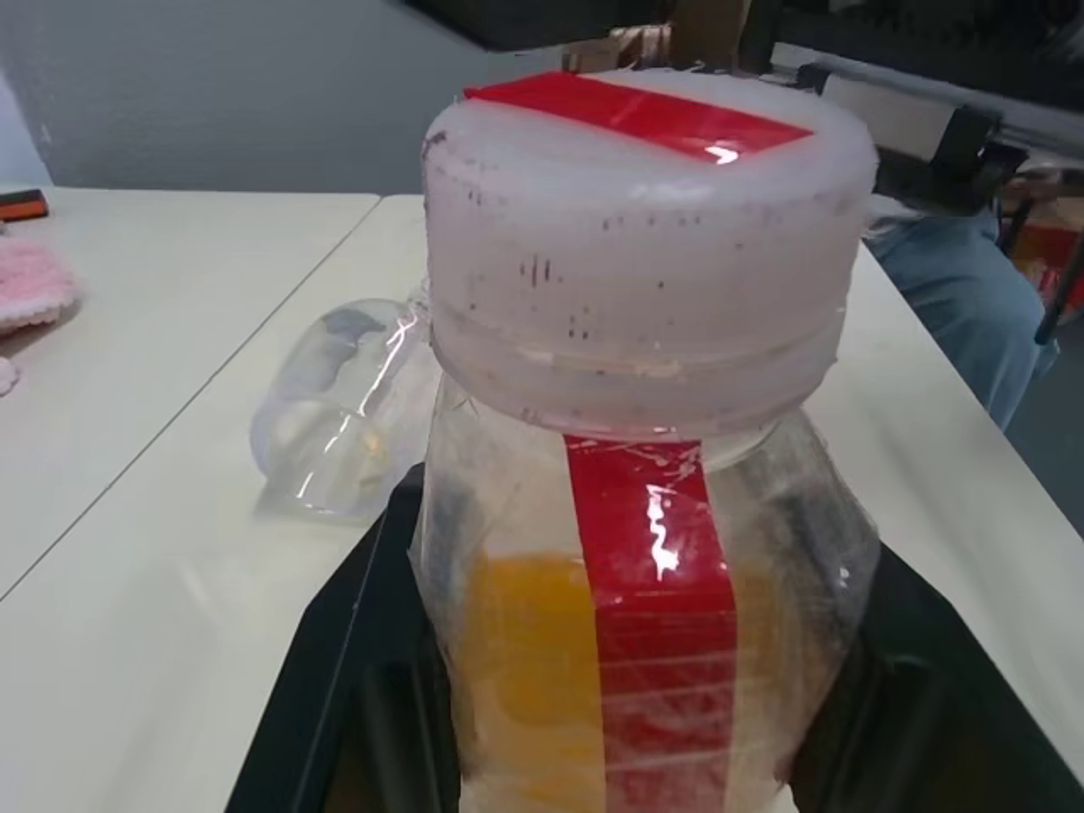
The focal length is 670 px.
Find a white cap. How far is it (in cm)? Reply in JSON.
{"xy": [634, 288], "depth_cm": 5.4}
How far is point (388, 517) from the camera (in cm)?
7.4
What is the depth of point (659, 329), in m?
0.055
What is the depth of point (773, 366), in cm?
5.8
